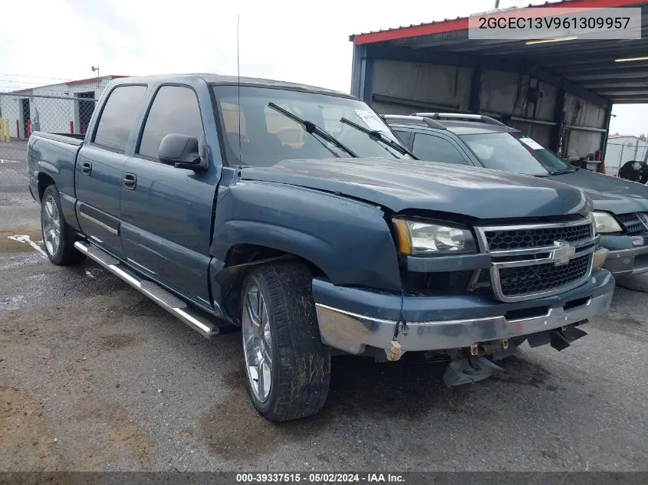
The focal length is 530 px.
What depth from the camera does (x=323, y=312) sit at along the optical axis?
237 centimetres

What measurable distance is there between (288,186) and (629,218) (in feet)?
12.9

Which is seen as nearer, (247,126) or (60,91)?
(247,126)

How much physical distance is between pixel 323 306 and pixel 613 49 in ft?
43.2

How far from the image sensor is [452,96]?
45.2ft

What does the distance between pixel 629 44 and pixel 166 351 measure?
1251 centimetres

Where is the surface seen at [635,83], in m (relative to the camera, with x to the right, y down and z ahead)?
(10.46, -5.33, 17.66)

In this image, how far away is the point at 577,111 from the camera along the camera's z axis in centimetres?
1922

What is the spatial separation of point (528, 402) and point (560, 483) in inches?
29.7

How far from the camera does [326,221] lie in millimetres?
2375

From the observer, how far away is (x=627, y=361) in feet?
12.5

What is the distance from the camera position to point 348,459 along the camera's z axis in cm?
252

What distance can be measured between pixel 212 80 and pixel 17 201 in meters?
7.84

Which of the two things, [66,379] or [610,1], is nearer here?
[66,379]

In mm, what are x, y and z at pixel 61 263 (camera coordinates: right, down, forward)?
(-2746, 217, 5504)

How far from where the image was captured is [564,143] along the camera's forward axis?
1880 cm

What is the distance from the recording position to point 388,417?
9.48 ft

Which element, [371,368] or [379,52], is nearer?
[371,368]

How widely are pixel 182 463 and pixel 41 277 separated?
3504 mm

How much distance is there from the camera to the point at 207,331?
3035mm

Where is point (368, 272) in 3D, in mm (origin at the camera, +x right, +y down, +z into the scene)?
(191, 128, 2258)

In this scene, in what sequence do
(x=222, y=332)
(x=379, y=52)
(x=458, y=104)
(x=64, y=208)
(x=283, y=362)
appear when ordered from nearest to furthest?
(x=283, y=362), (x=222, y=332), (x=64, y=208), (x=379, y=52), (x=458, y=104)

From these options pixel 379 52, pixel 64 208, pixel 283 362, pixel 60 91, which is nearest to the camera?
pixel 283 362
